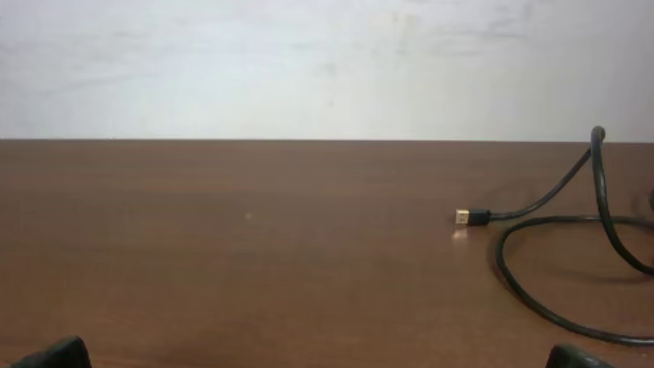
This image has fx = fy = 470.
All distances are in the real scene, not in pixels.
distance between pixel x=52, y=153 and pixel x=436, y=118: 52.3 centimeters
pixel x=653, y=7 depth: 51.6 centimeters
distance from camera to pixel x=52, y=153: 63.7 centimeters
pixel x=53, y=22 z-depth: 60.5 centimeters
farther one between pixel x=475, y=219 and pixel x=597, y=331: Pixel x=475, y=219
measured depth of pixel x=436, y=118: 60.4 centimeters
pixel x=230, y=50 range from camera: 59.5 centimeters
